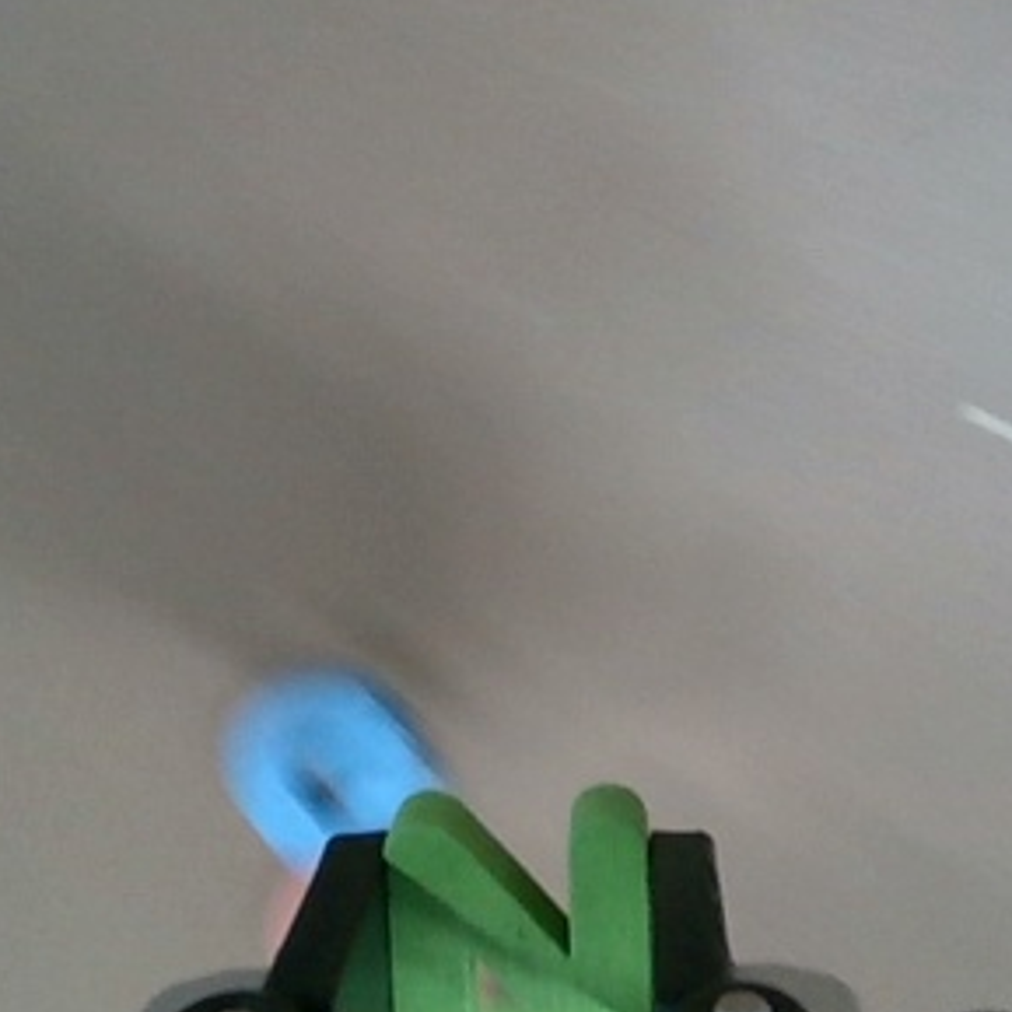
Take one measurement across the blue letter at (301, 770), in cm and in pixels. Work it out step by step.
True size ≈ 3.3 cm
Opposite edges: (239, 812), (400, 705)
Apparent size = √((400 − 239)² + (812 − 705)²) = 193 px
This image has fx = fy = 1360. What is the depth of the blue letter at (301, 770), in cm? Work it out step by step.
Depth = focal length × true size ÷ apparent size = 1360 × 3.3 ÷ 193 = 23.3 cm
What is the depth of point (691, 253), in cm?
20.7
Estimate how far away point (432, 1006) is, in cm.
14.6
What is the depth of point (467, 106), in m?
0.20
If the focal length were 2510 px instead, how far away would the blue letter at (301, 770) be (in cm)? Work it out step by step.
Depth = focal length × true size ÷ apparent size = 2510 × 3.3 ÷ 193 = 42.9 cm
